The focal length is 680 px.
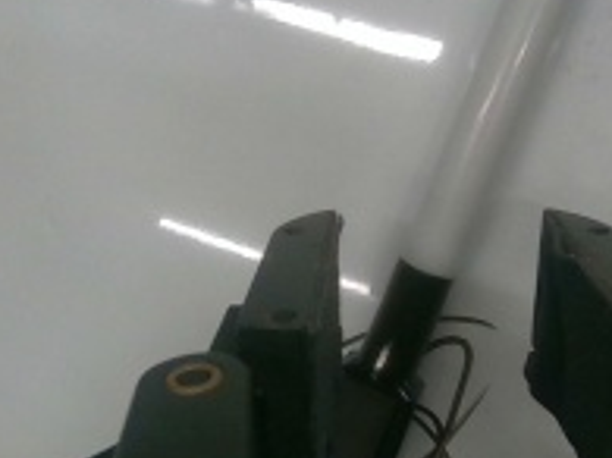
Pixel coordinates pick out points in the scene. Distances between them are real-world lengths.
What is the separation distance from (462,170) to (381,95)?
0.068ft

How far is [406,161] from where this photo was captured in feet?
0.397

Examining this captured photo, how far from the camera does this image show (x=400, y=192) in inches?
4.81

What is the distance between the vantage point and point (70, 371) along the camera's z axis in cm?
15.1

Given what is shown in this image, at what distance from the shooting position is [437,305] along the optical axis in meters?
0.118

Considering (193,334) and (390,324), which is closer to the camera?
(390,324)

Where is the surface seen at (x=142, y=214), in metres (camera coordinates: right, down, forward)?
(-0.032, -0.003, 0.140)

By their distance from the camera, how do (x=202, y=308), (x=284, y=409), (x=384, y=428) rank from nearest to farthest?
(x=284, y=409), (x=384, y=428), (x=202, y=308)

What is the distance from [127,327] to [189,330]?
1.4 cm

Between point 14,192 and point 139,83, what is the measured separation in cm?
3.8

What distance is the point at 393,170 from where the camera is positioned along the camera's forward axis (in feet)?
0.400

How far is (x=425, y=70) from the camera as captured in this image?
11.8 centimetres

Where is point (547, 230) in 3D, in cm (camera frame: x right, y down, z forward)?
(3.7, 0.0, 10.2)

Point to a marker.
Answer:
[500, 89]

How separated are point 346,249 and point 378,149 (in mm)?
19

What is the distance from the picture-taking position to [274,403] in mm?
75

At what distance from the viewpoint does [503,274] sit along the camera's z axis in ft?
0.386

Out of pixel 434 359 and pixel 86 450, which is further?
pixel 86 450
